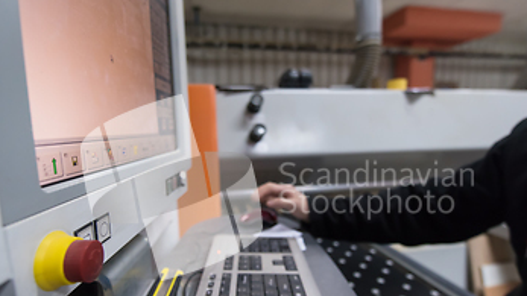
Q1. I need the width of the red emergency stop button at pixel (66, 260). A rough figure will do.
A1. 4 cm

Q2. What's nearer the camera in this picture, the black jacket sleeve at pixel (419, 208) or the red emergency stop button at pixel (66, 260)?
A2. the red emergency stop button

